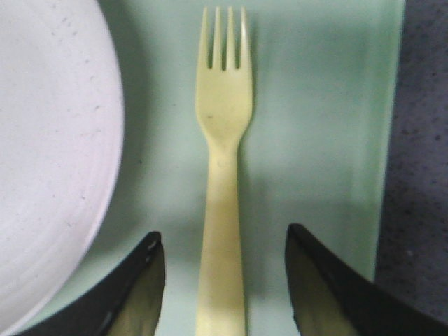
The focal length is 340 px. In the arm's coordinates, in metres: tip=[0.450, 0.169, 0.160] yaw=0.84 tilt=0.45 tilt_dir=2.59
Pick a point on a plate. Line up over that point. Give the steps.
Plate: at (61, 106)
Going straight down, the gripper lands at: (237, 238)
Gap right in the picture: about -0.078 m
Gap up in the picture: about 0.062 m
Picture right, in the arm's axes = (cos(yaw), sin(yaw)) = (cos(0.84), sin(0.84)) = (0.667, 0.745)
Picture up, in the arm's axes = (-sin(yaw), cos(yaw)) = (-0.745, 0.667)
Move = gap right * picture right + gap up * picture up = -0.078 * (0.667, 0.745) + 0.062 * (-0.745, 0.667) = (-0.098, -0.017) m
Target = tip + move = (0.450, 0.169) + (-0.098, -0.017) = (0.352, 0.152) m
Distance to move = sqrt((-0.098)^2 + (-0.017)^2) = 0.099 m
Already lined up (within 0.02 m)? 0.099 >= 0.02, so no
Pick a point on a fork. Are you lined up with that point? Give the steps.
Fork: at (222, 87)
Going straight down, the gripper lands at: (237, 238)
Gap right in the picture: about -0.003 m
Gap up in the picture: about 0.067 m
Picture right, in the arm's axes = (cos(yaw), sin(yaw)) = (cos(0.84), sin(0.84)) = (0.667, 0.745)
Picture up, in the arm's axes = (-sin(yaw), cos(yaw)) = (-0.745, 0.667)
Move = gap right * picture right + gap up * picture up = -0.003 * (0.667, 0.745) + 0.067 * (-0.745, 0.667) = (-0.052, 0.042) m
Target = tip + move = (0.450, 0.169) + (-0.052, 0.042) = (0.398, 0.211) m
Distance to move = sqrt((-0.052)^2 + 0.042^2) = 0.067 m
Lined up (within 0.02 m)? 0.067 >= 0.02, so no
